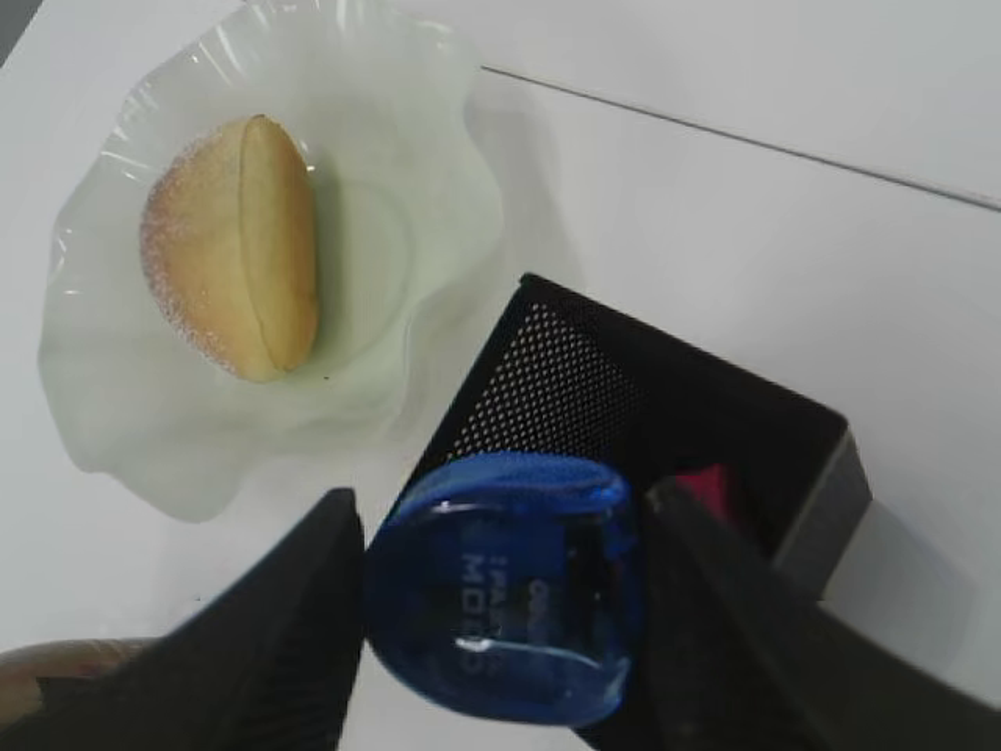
1. For a two-finger grasp, how wide is the blue pencil sharpener at pixel <504, 585>? Report lengths in cm. Just the number.
4
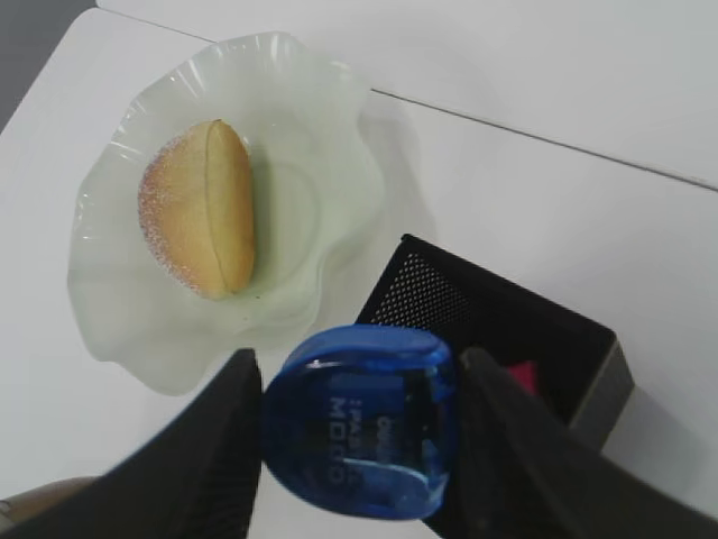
2. For a two-finger grasp, how wide is the bread at pixel <203, 207>? Report lengths in cm. Just the number.
7
